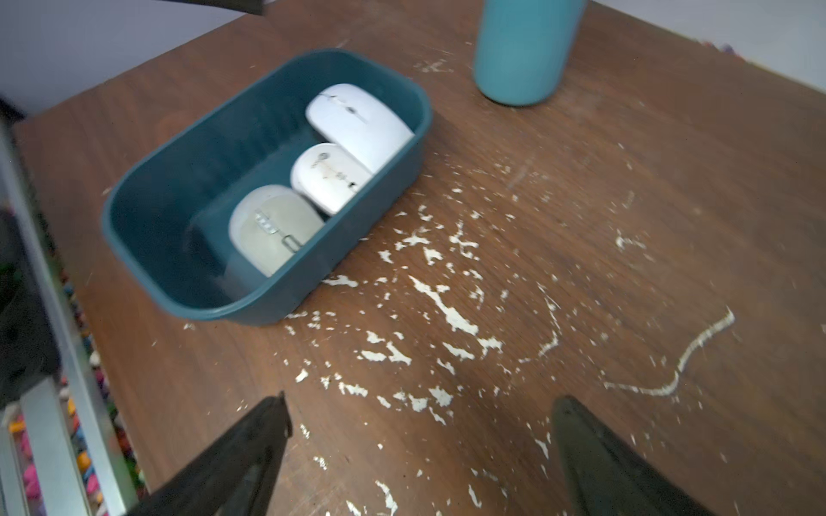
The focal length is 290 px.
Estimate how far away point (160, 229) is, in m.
0.24
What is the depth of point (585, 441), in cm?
8.0
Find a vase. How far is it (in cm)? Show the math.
Position in the image: (522, 54)
Opposite edges: (477, 38), (567, 57)
Apparent size = √((567 - 477)² + (57 - 38)²) = 92 px
Real size ≈ 9.0 cm
Depth = focal length × real size / apparent size = 290 × 9.0 / 92 = 28.4 cm
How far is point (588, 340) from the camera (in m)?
0.22
